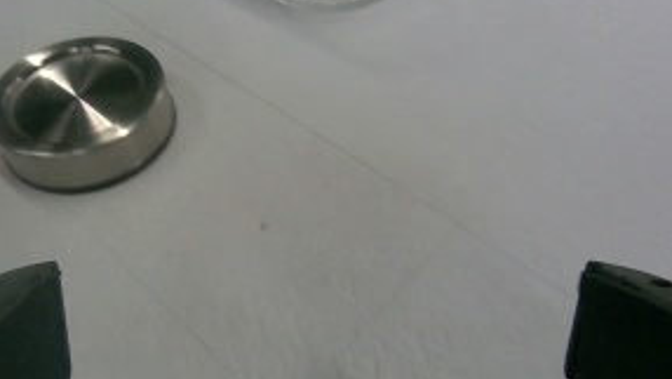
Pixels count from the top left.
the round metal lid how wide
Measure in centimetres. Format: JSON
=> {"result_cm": 6.7}
